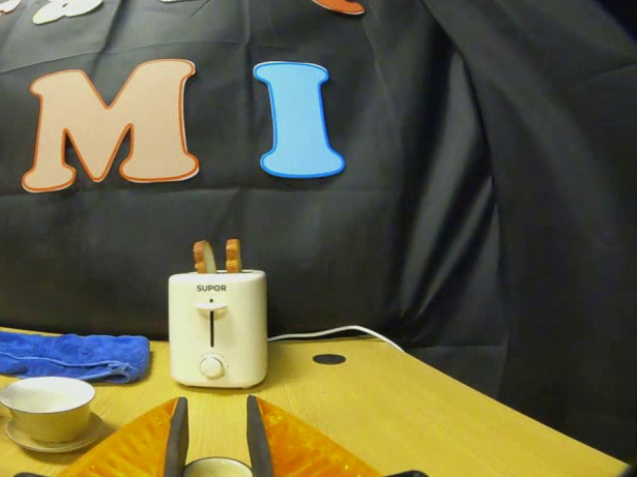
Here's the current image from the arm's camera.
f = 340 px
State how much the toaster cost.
Can't tell from the photo

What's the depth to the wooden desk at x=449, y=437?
approximately 25.6 centimetres

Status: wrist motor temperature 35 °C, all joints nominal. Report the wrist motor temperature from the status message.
35 °C

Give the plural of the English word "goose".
Geese

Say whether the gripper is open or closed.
The gripper is open, with a gap between its fingers.

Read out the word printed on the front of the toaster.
SUPOR

